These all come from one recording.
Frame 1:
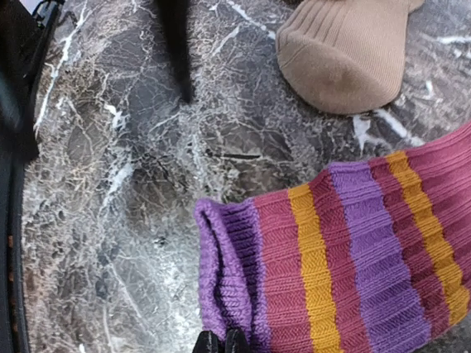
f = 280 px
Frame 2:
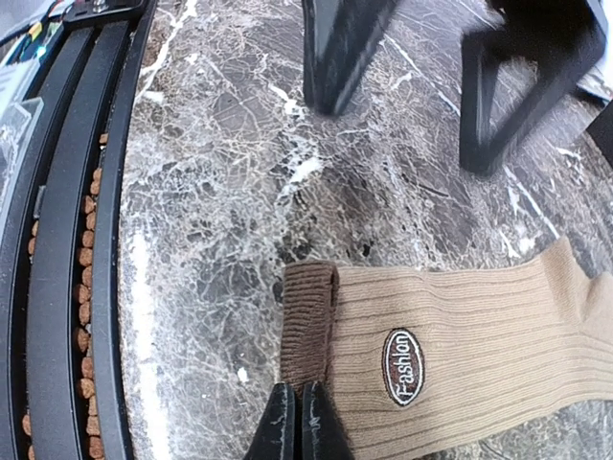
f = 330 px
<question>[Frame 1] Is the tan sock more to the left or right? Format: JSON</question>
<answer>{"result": "right"}</answer>
